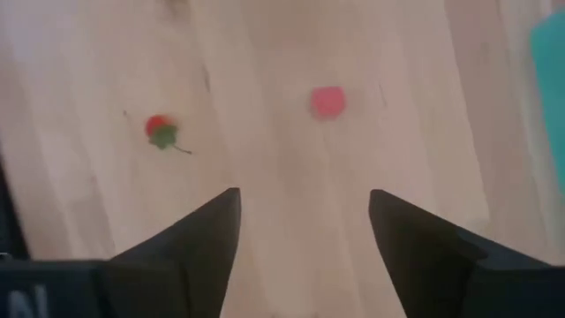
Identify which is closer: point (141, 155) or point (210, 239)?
point (210, 239)

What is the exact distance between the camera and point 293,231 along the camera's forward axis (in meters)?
0.289

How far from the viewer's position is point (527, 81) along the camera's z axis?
0.270m

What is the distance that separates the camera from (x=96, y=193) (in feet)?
0.981

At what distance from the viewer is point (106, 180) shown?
29.8 cm

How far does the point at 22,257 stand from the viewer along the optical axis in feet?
0.947

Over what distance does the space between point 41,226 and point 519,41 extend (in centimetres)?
51.8

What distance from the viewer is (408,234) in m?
0.080

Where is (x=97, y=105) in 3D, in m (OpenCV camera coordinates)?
(-0.193, -0.057, 0.295)

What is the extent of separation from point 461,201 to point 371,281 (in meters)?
0.118

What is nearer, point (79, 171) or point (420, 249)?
point (420, 249)

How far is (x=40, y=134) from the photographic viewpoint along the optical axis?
30.0cm

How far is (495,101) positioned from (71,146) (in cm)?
43.0

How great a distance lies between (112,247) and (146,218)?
5.0 cm

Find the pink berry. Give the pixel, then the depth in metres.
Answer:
(328, 101), 0.280 metres

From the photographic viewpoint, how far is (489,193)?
276 mm

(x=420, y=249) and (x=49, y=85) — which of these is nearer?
(x=420, y=249)

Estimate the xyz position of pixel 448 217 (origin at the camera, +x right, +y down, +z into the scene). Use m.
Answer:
(0.162, 0.056, 0.280)
